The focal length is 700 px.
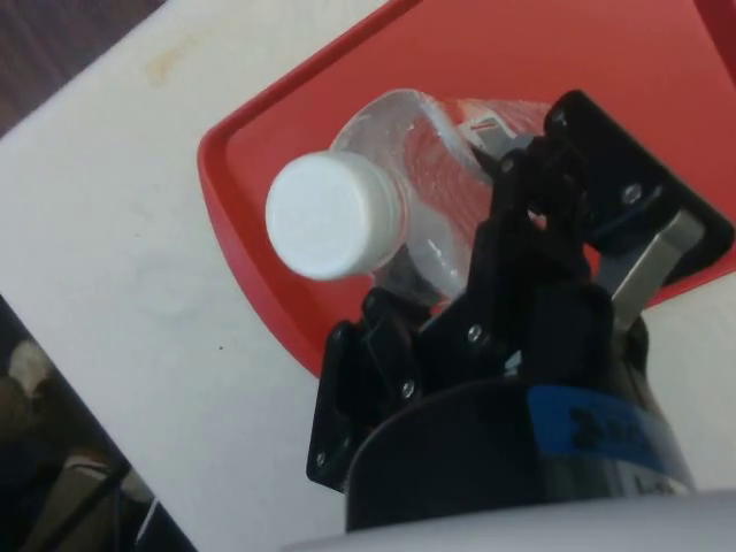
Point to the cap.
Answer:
(334, 215)

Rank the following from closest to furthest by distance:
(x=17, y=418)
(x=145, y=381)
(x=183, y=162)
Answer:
(x=183, y=162) < (x=145, y=381) < (x=17, y=418)

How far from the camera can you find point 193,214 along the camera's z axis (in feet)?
1.80

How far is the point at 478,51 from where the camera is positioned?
17.75 inches

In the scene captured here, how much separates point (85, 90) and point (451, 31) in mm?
280

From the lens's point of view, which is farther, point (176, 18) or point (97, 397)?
point (97, 397)

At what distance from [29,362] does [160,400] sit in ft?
3.68

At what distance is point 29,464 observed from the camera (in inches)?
70.11

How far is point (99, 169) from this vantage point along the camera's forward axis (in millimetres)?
557

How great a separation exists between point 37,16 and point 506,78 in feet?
1.20

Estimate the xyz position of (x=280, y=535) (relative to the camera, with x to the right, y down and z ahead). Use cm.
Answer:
(-8.4, 22.9, 65.2)

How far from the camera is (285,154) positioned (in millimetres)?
509

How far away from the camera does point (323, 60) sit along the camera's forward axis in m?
0.47

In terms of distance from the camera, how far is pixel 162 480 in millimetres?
663

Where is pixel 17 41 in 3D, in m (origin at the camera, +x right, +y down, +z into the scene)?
(-0.280, -0.196, 0.560)

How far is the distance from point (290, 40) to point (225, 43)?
4.8 centimetres

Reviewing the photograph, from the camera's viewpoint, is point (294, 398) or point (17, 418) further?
point (17, 418)

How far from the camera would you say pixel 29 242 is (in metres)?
0.60
